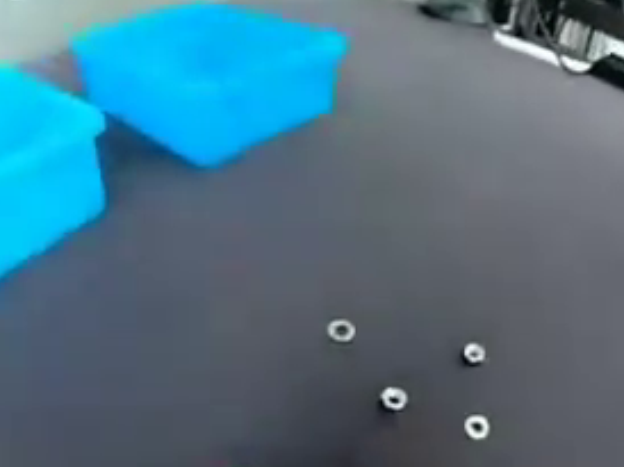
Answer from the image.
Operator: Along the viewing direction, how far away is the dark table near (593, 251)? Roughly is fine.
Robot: approximately 23cm
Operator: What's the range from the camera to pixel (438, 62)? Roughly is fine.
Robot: approximately 43cm
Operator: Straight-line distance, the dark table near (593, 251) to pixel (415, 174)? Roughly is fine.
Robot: approximately 11cm
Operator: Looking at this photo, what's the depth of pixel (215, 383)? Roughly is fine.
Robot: approximately 16cm
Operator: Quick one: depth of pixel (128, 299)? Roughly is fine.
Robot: approximately 18cm
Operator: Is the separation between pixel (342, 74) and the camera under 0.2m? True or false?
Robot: false
